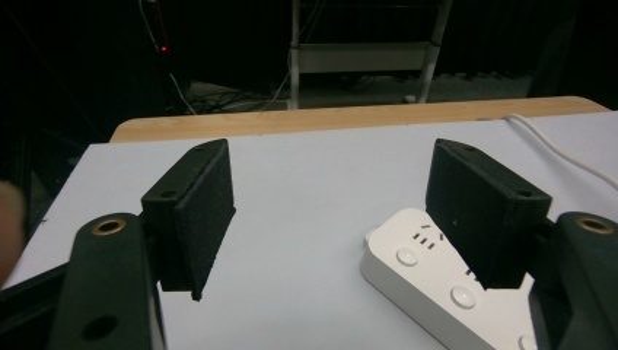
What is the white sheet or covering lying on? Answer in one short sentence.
The white covering is lying on a wooden table.

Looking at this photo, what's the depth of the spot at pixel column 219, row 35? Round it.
about 184 cm

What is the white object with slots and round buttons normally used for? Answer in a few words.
Powering several electrical devices

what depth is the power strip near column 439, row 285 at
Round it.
about 21 cm

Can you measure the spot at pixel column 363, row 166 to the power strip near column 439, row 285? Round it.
about 18 cm

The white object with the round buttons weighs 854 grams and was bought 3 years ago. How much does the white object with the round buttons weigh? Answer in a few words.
854 grams

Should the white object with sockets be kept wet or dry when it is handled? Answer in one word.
Dry

